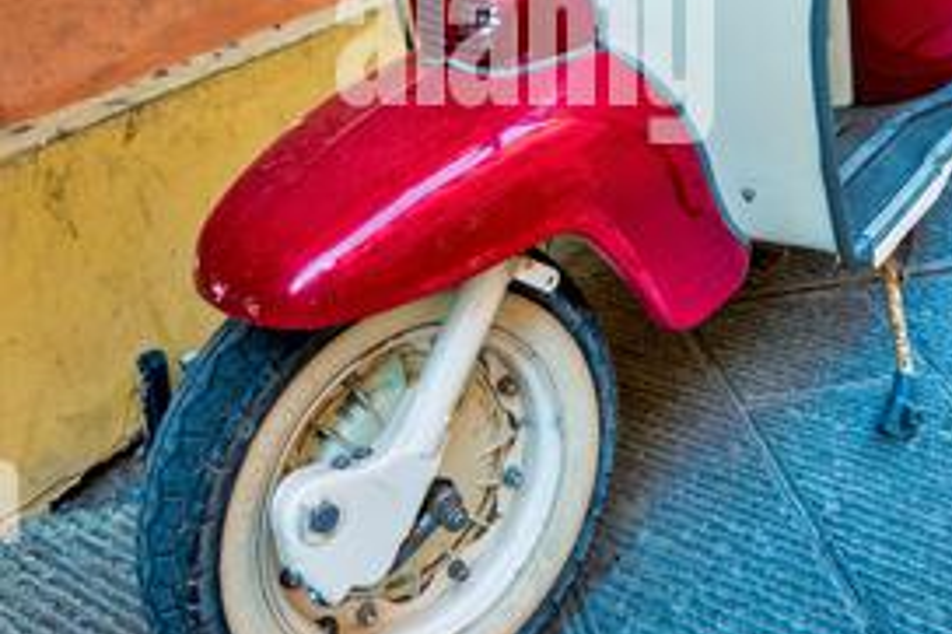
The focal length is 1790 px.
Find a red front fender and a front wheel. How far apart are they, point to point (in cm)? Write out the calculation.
Red front fender: pixel (470, 194), depth ≈ 132.3 cm
Front wheel: pixel (439, 565), depth ≈ 144.7 cm
Offset across the image ≈ 30.9 cm
Depth offset = 144.7 − 132.3 = 12.4 cm
Distance = √(offset across the image² + depth offset²) = √(30.9² + 12.4²) = 33.3 cm
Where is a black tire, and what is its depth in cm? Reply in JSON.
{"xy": [204, 506], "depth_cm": 128.7}
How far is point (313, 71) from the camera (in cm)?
204.7
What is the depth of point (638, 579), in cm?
157.7
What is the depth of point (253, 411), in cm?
130.6
